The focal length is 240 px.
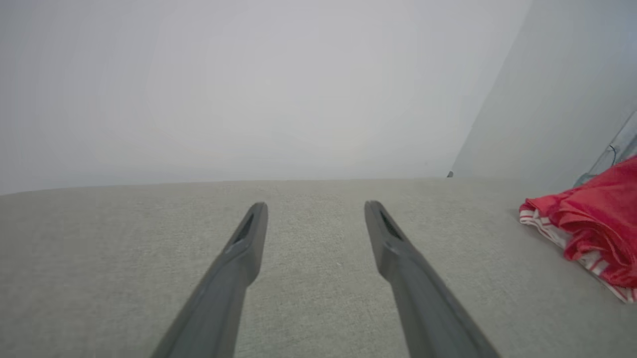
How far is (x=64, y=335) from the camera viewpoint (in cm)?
15.7

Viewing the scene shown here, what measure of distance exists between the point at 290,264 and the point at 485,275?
202mm

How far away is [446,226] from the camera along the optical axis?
1.006 ft

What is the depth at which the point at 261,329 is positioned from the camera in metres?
0.178

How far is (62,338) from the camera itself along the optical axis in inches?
6.11

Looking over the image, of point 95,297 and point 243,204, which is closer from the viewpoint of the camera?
point 95,297

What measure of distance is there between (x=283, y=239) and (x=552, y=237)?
14.43 inches

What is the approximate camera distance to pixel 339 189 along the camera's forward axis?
351mm

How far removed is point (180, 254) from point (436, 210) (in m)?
0.315

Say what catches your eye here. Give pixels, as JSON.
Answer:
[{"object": "garment", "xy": [592, 223]}, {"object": "pale wall", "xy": [249, 89]}]

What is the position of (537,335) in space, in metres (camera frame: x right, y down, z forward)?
(0.195, 0.147, 0.199)

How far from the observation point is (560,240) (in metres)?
0.314

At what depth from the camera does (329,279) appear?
0.220 metres

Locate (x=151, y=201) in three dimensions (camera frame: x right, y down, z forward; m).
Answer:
(-0.198, 0.038, 0.289)

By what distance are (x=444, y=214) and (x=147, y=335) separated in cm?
34.3

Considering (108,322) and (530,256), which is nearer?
(108,322)

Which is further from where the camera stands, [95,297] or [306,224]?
[306,224]

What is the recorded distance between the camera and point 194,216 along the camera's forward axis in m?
0.272
